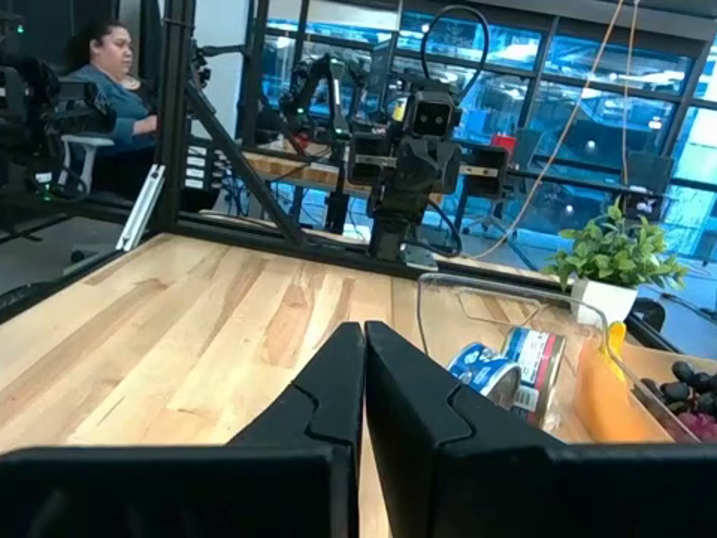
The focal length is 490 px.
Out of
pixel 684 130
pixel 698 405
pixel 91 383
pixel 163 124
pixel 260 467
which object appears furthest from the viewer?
pixel 684 130

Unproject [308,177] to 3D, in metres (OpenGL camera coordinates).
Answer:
(-0.178, 0.323, -1.698)

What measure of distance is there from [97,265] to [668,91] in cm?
491.8

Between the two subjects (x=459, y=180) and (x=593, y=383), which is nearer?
(x=593, y=383)

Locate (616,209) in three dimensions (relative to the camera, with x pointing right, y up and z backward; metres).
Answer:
(0.355, 0.082, -0.694)

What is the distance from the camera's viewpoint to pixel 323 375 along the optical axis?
0.253 ft

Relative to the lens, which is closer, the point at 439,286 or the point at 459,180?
the point at 459,180

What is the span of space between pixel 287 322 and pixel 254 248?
257 millimetres

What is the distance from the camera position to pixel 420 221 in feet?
2.506

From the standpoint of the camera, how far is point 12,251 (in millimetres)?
2558

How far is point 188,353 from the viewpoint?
44.7cm

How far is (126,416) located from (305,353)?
0.612 feet

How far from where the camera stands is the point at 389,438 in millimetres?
83

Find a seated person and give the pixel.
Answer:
[120,82]

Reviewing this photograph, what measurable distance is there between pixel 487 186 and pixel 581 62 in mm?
4279

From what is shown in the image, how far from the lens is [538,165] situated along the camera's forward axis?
4421 millimetres

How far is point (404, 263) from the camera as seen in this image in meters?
0.773

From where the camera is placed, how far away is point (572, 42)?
13.619 feet
